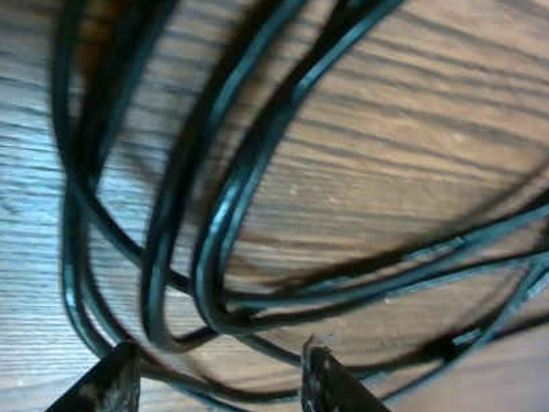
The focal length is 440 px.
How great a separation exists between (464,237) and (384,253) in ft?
0.10

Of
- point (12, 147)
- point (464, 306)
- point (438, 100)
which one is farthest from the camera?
point (464, 306)

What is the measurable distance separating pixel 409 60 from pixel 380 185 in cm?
3.8

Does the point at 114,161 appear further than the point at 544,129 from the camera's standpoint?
No

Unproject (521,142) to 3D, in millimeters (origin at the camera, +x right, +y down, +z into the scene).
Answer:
(73, -19, 137)

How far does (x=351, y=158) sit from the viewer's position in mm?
123

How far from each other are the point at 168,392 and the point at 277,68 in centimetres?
14.7

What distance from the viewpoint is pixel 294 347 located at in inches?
7.22

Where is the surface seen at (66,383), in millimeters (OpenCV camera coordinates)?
(-80, 68, 158)

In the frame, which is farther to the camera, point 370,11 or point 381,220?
point 381,220

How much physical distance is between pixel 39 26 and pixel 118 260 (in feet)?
0.22

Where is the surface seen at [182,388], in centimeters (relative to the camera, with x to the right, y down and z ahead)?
(-3.8, 7.6, 17.5)

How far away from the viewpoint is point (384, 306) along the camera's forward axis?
181 mm

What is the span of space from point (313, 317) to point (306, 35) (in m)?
0.11

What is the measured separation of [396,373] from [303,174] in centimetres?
15.2

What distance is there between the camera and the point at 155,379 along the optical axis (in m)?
0.17

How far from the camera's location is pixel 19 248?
0.11m

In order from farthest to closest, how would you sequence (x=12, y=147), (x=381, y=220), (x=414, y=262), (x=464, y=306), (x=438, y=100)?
(x=464, y=306) > (x=414, y=262) > (x=381, y=220) > (x=438, y=100) > (x=12, y=147)

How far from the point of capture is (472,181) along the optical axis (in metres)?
0.14

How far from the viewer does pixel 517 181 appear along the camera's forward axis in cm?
14.9

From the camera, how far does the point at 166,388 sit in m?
0.18

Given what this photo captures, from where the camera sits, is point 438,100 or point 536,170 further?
point 536,170

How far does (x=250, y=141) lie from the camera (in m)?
0.11
